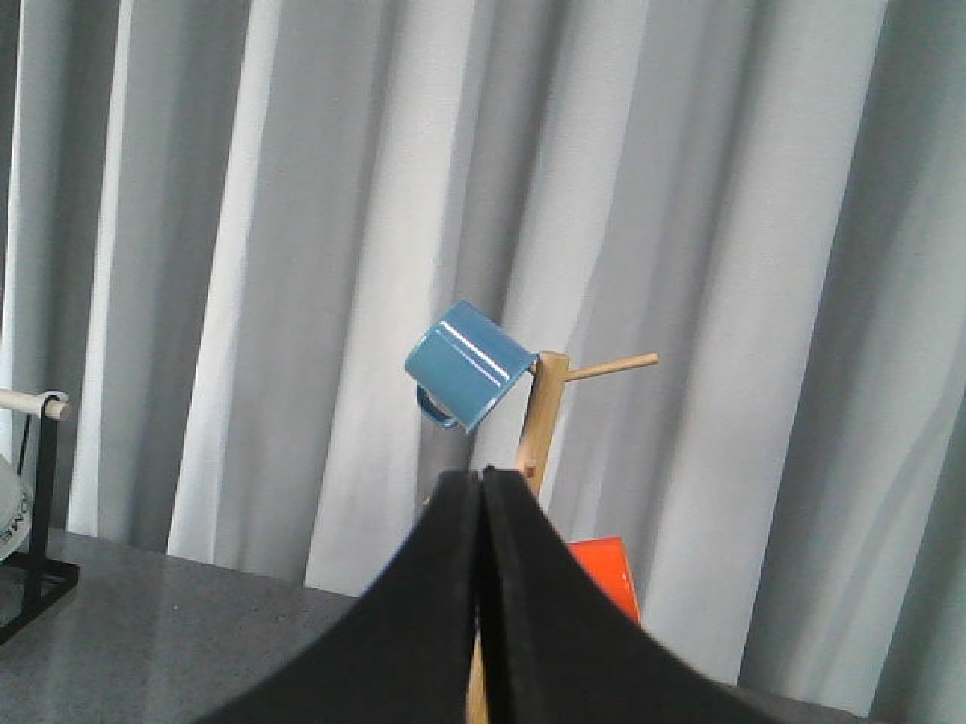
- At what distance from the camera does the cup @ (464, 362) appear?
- It's 48.9 centimetres away.
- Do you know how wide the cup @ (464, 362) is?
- About 6.8 centimetres, judging by the image.
